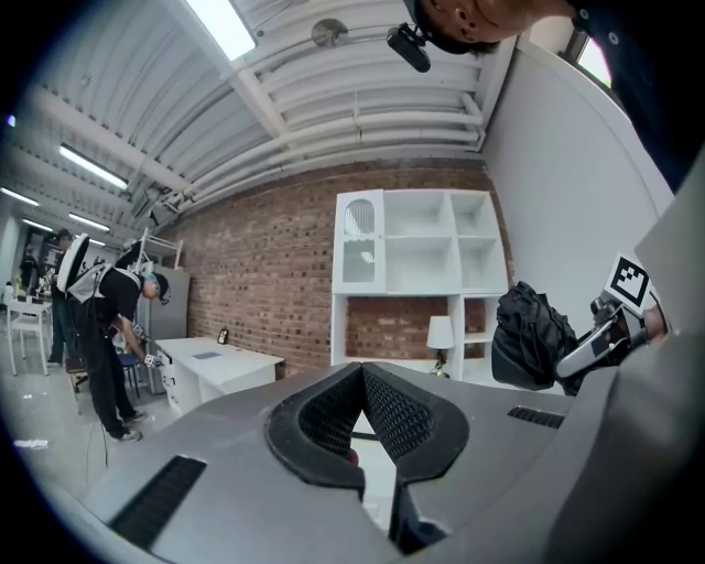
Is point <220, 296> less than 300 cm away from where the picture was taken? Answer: Yes.
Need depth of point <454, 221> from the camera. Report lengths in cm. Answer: Point <454, 221> sits about 85.0 cm away.
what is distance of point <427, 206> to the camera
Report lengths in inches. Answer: It's about 41.3 in away.
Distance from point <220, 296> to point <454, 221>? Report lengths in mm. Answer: 2172 mm
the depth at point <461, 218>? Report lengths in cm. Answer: Roughly 107.1 cm.
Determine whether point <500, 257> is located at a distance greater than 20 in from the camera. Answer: Yes.
